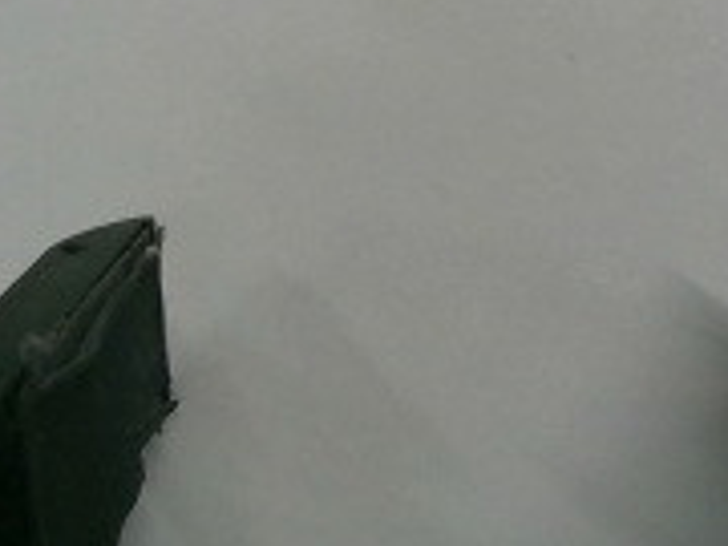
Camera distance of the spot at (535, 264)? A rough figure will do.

11 centimetres

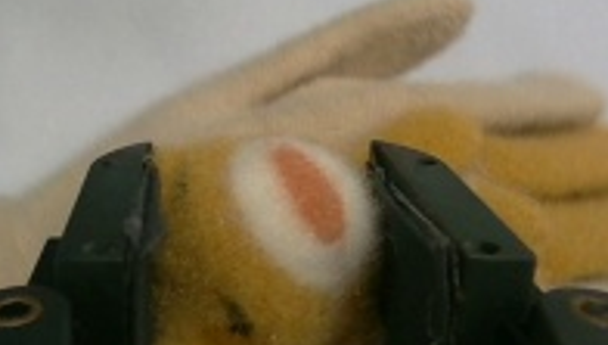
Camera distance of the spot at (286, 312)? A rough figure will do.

8 centimetres

